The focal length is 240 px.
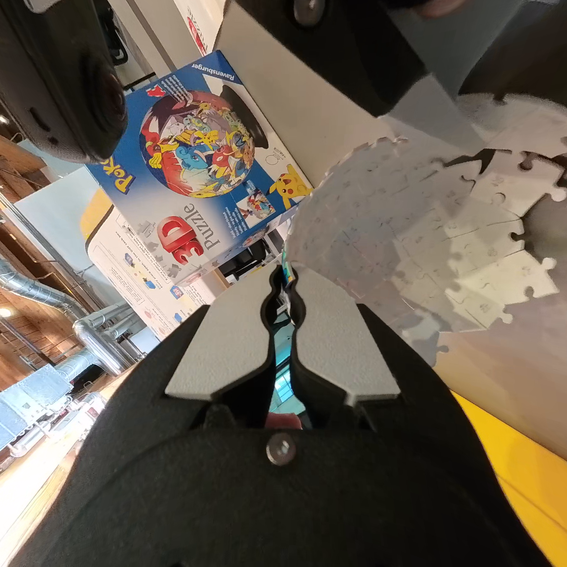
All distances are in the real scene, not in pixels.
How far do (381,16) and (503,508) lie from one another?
0.10 meters

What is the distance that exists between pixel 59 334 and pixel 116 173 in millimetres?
4439

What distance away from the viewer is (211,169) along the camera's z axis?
26.1 centimetres

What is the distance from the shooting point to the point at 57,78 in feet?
0.24

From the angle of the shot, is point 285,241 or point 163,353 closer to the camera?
point 163,353

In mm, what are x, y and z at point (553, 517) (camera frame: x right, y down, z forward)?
(204, 177, 179)

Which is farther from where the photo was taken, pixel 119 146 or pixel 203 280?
pixel 203 280

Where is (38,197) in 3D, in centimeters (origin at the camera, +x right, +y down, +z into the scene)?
(-385.0, -135.3, 373.8)

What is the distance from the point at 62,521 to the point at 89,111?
0.389ft

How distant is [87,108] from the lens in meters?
0.09

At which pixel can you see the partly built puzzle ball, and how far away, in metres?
[399,233], 0.163 metres

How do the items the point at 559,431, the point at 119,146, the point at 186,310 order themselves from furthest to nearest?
the point at 186,310 → the point at 119,146 → the point at 559,431

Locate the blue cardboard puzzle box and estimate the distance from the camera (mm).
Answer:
(199, 165), 259 mm

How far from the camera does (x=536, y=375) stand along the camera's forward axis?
0.18m

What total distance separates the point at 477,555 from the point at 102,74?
0.16 meters

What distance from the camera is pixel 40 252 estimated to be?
11.949 ft

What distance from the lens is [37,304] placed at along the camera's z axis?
332.5 centimetres

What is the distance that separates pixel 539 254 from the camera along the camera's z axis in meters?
0.13

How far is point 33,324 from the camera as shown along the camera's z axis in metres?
3.33
